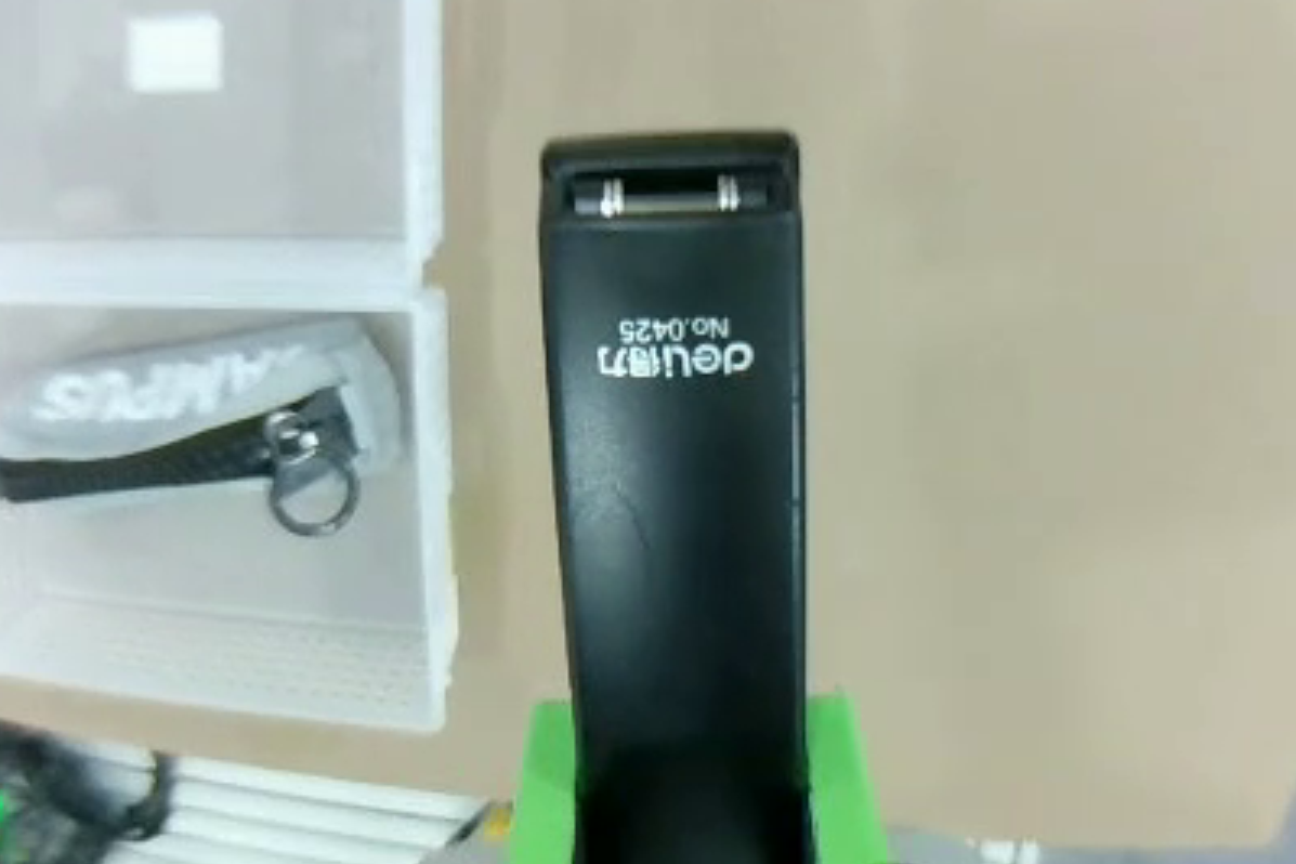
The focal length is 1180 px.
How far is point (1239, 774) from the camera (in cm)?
61.1
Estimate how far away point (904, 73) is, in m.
0.507
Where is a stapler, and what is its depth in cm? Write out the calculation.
Location: (683, 514)
Edges: (562, 586), (802, 582)
Size in pixels = √((802 − 562)² + (586 − 582)²) = 240 px
Actual size ≈ 2.5 cm
Distance = focal length × actual size / size in pixels = 1180 × 2.5 / 240 = 12.3 cm
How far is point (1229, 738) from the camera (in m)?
0.603
